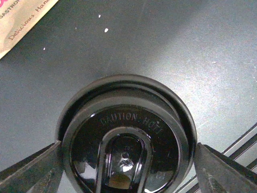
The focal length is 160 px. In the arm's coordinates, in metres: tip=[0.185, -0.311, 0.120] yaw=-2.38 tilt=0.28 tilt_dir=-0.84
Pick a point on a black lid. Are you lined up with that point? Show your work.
Black lid: at (128, 120)
Where the gripper would land: (129, 152)
Gap right in the picture ≈ -0.001 m
Gap up in the picture ≈ 0.023 m
Picture right, in the arm's axes = (cos(yaw), sin(yaw)) = (cos(-2.38), sin(-2.38)) = (-0.724, -0.690)
Picture up, in the arm's axes = (-sin(yaw), cos(yaw)) = (0.690, -0.724)
Move = gap right × picture right + gap up × picture up = -0.001 × (-0.724, -0.690) + 0.023 × (0.690, -0.724) = (0.017, -0.016) m
Target = tip + move = (0.185, -0.311) + (0.017, -0.016) = (0.202, -0.327) m
Length of the move = √(0.017² + (-0.016)²) = 0.023 m
Lined up (within 0.02 m)? 0.023 ≥ 0.02, so no
